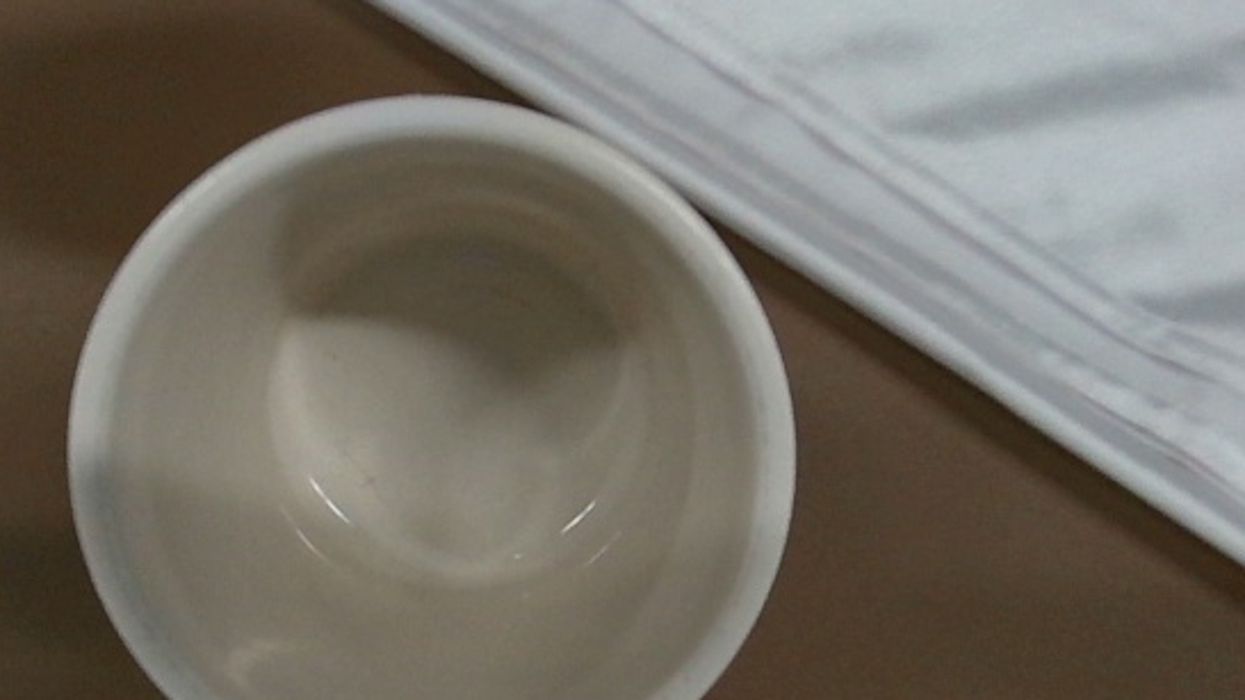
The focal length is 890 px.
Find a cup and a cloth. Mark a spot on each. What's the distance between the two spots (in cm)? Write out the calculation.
Cup: pixel (432, 418), depth ≈ 18.8 cm
Cloth: pixel (963, 103), depth ≈ 24.9 cm
Offset across the image ≈ 17.1 cm
Depth offset = 24.9 − 18.8 = 6.1 cm
Total distance = √(offset across the image² + depth offset²) = √(17.1² + 6.1²) = 18.2 cm
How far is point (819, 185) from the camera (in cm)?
25.0
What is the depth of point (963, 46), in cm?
24.8
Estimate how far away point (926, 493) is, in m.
0.25
